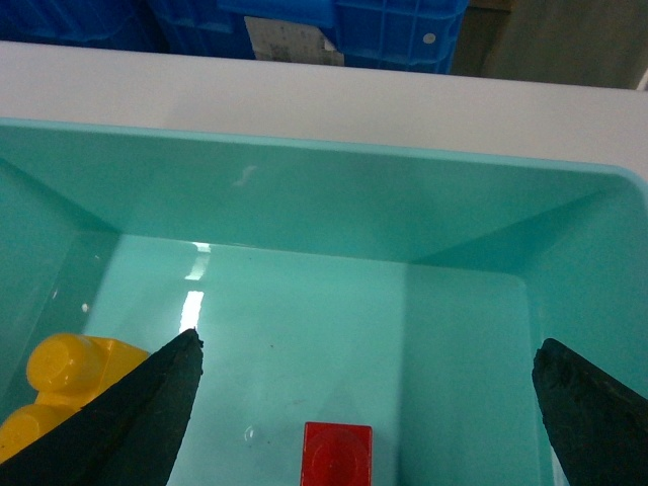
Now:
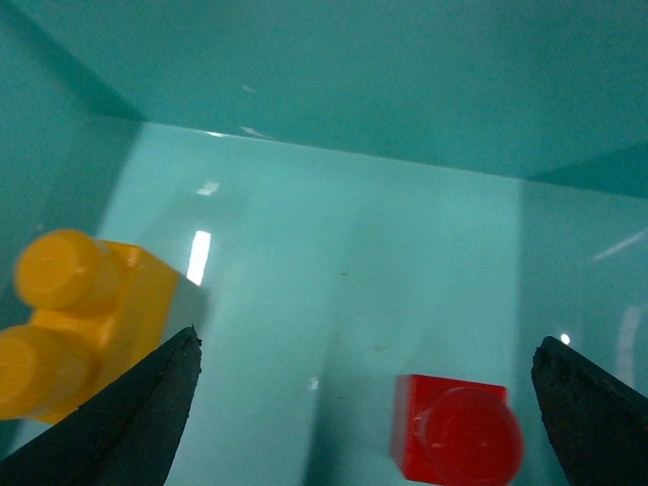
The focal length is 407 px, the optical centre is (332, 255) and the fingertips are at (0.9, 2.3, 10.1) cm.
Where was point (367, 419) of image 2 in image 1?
[289, 458]
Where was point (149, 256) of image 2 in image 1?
[122, 345]
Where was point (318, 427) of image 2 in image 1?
[253, 468]
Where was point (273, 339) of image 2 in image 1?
[219, 400]
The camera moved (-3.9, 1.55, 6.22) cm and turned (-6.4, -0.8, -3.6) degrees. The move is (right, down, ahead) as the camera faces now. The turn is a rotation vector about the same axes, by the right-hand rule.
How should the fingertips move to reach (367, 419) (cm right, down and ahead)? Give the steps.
Same point in image 1: (289, 458)
Lens distortion: small
Corrected for the turn = (289, 458) rotated by (6.4, 0.8, 3.6) degrees = (286, 401)
Shift in x = 286 - 367 = -81 px
Pixels from centre = 286 - 332 = -46 px
Depth = (focal length * move right - pixels from centre * move ahead) / shift = (407 * (-3.9) - (-46) * 6.22) / (-81) = (-1587.3 - (-286.12)) / (-81) = -1301.18 / (-81) = 16.1 cm
Right of the camera = (x - centre x) * depth / focal length = (367 - 332) * 16.1 / 407 = 1.4 cm
Down from the camera = (y - centre y) * depth / focal length = (419 - 255) * 16.1 / 407 = 6.5 cm
From the fingertips = (right, down, depth) - fingertips = (1.4, 6.5, 16.1) - (0.9, 2.3, 10.1) = (0.5, 4.2, 6.0) cm
Between the fingers? no
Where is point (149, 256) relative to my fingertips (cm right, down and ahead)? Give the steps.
Same point in image 1: (122, 345)
Lens distortion: small
Corrected for the turn = (122, 345) rotated by (6.4, 0.8, 3.6) degrees = (129, 285)
Shift in y = 285 - 256 = 29 px
Pixels from centre = 285 - 255 = 30 px
Depth = (focal length * move down - pixels from centre * move ahead) / shift = (407 * 1.55 - 30 * 6.22) / 29 = (630.85 - 186.6) / 29 = 444.25 / 29 = 15.3 cm
Right of the camera = (x - centre x) * depth / focal length = (149 - 332) * 15.3 / 407 = -6.9 cm
Down from the camera = (y - centre y) * depth / focal length = (256 - 255) * 15.3 / 407 = 0.0 cm
From the fingertips = (right, down, depth) - fingertips = (-6.9, 0.0, 15.3) - (0.9, 2.3, 10.1) = (-7.8, -2.3, 5.2) cm
Between the fingers? no
